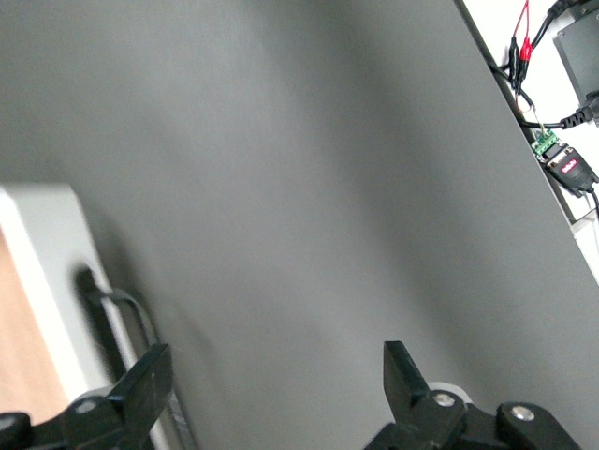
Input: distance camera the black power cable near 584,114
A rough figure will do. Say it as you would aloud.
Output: forty-four centimetres
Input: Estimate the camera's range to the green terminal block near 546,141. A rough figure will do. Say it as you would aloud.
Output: forty-four centimetres
